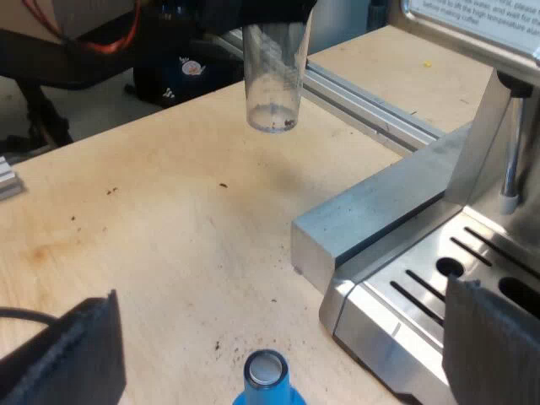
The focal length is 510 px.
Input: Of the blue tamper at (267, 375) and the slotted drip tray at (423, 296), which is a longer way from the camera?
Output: Looks like the slotted drip tray.
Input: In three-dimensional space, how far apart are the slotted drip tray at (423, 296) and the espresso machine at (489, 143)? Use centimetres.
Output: About 11.4 centimeters, straight-line.
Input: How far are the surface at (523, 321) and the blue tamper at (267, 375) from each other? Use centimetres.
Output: Somewhere around 21.0 centimeters.
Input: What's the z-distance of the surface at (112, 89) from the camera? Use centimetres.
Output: Roughly 191.4 centimeters from the viewpoint.
